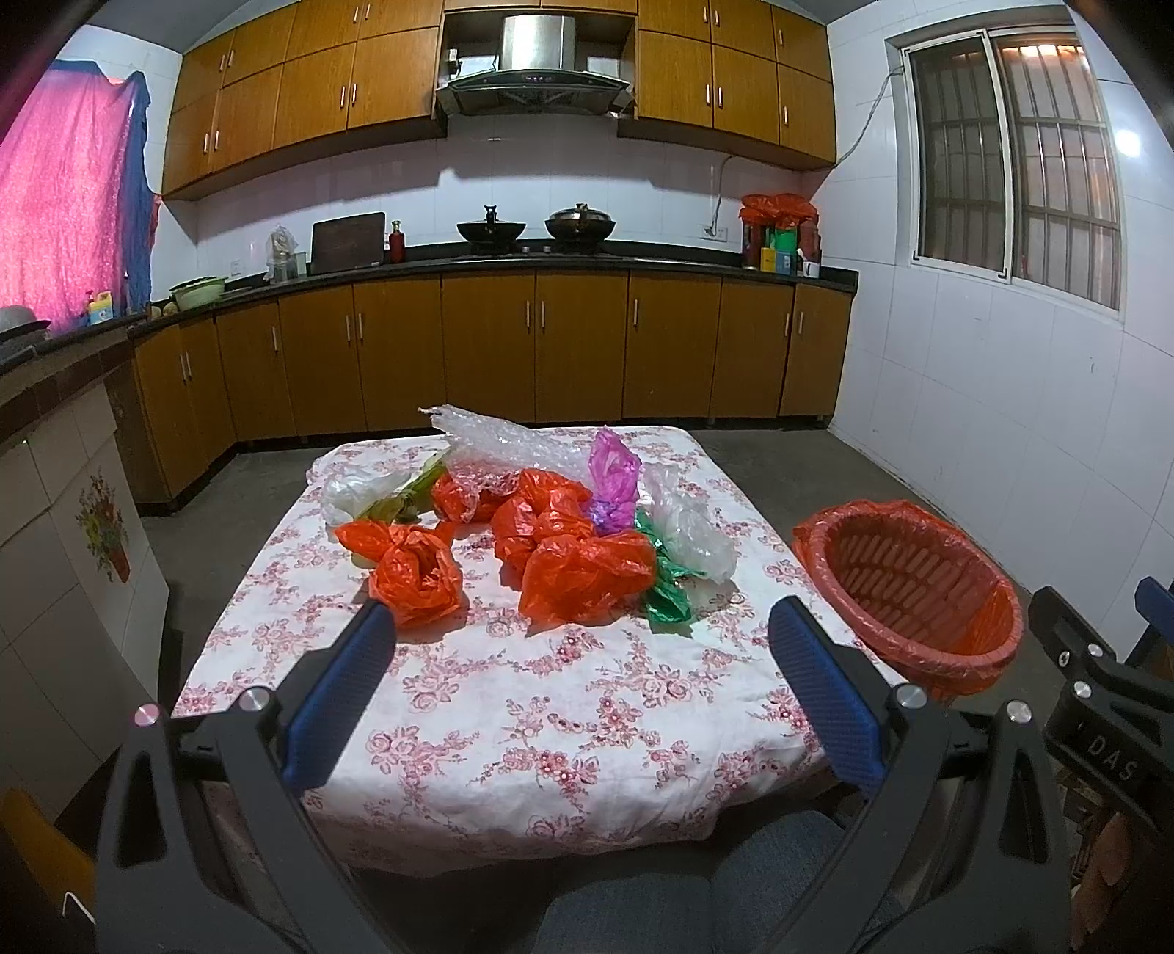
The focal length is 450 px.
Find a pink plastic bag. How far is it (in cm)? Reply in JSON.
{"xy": [613, 465], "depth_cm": 45.6}
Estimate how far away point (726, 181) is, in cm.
200.5
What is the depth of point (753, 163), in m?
1.956
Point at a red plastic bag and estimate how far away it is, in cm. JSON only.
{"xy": [577, 581], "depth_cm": 33.2}
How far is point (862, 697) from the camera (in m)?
0.070
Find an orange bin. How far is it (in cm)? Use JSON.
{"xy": [923, 597], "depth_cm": 47.0}
